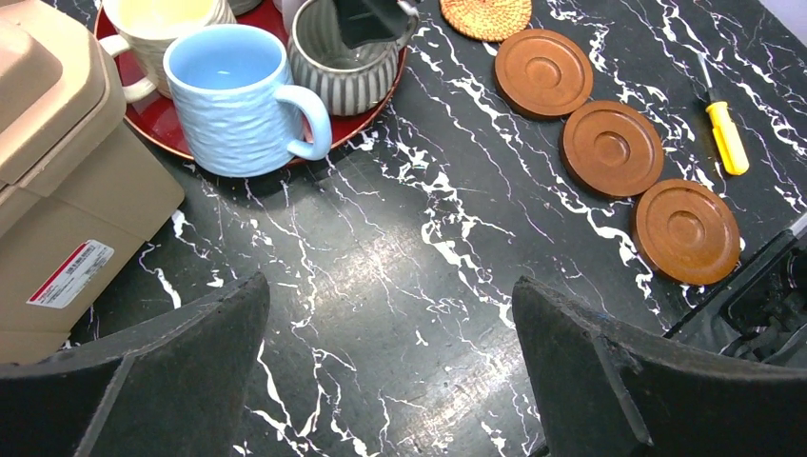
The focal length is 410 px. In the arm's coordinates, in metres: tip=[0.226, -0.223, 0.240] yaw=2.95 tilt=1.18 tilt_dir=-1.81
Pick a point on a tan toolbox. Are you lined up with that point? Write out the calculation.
Tan toolbox: at (90, 195)
Going straight down, the gripper lands at: (365, 327)
Error right in the image ≈ -0.184 m
Error up in the image ≈ 0.074 m
Image right, in the arm's axes = (cos(yaw), sin(yaw)) = (cos(2.95), sin(2.95)) = (-0.982, 0.190)
Image up, in the arm's axes = (-sin(yaw), cos(yaw)) = (-0.190, -0.982)
Move = error right * image right + error up * image up = -0.184 * (-0.982, 0.190) + 0.074 * (-0.190, -0.982) = (0.167, -0.108) m
New position = tip + move = (0.226, -0.223) + (0.167, -0.108) = (0.393, -0.331) m
Length of the move = sqrt(0.167^2 + (-0.108)^2) = 0.199 m
Lined up (within 0.02 m)? 0.199 >= 0.02, so no
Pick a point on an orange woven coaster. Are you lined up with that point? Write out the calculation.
Orange woven coaster: at (485, 19)
Going straight down, the gripper lands at: (365, 327)
Error right in the image ≈ 0.128 m
Error up in the image ≈ 0.338 m
Image right, in the arm's axes = (cos(yaw), sin(yaw)) = (cos(2.95), sin(2.95)) = (-0.982, 0.190)
Image up, in the arm's axes = (-sin(yaw), cos(yaw)) = (-0.190, -0.982)
Move = error right * image right + error up * image up = 0.128 * (-0.982, 0.190) + 0.338 * (-0.190, -0.982) = (-0.190, -0.308) m
New position = tip + move = (0.226, -0.223) + (-0.190, -0.308) = (0.036, -0.531) m
Length of the move = sqrt((-0.190)^2 + (-0.308)^2) = 0.362 m
Lined up (within 0.02 m)? 0.362 >= 0.02, so no
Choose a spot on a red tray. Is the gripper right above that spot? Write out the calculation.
Red tray: at (152, 118)
Going straight down, the gripper lands at: (365, 327)
Error right in the image ≈ -0.210 m
Error up in the image ≈ 0.195 m
Image right, in the arm's axes = (cos(yaw), sin(yaw)) = (cos(2.95), sin(2.95)) = (-0.982, 0.190)
Image up, in the arm's axes = (-sin(yaw), cos(yaw)) = (-0.190, -0.982)
Move = error right * image right + error up * image up = -0.210 * (-0.982, 0.190) + 0.195 * (-0.190, -0.982) = (0.169, -0.231) m
New position = tip + move = (0.226, -0.223) + (0.169, -0.231) = (0.395, -0.454) m
Length of the move = sqrt(0.169^2 + (-0.231)^2) = 0.286 m
Lined up (within 0.02 m)? 0.286 >= 0.02, so no
